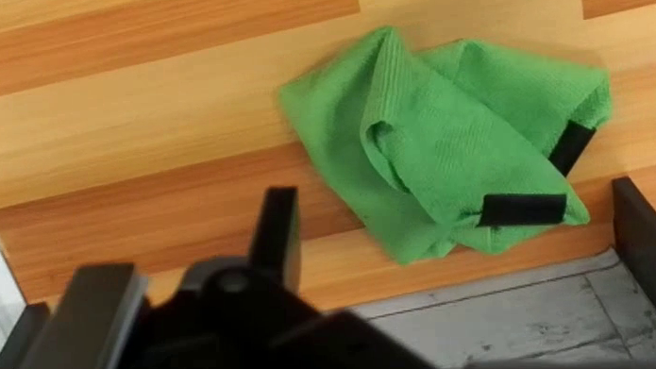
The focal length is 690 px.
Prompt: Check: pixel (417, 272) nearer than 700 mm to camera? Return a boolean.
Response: true

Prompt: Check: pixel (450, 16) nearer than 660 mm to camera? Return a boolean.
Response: true

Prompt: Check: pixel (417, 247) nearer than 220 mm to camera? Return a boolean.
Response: false

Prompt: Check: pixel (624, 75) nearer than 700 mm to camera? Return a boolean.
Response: true

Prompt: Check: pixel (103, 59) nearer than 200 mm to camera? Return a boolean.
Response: false

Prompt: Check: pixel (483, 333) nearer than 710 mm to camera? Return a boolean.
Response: true

